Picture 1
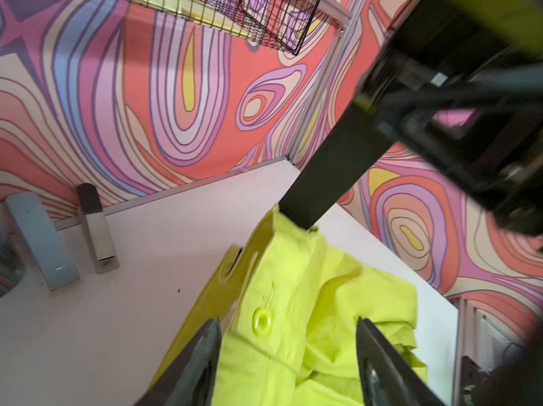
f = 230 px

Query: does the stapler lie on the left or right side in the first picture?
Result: Left.
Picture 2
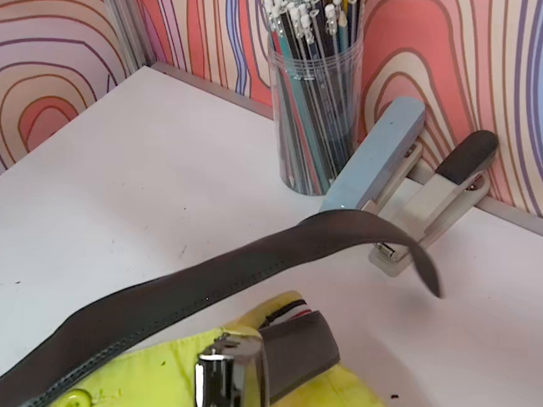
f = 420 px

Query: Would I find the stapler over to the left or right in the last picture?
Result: Right.
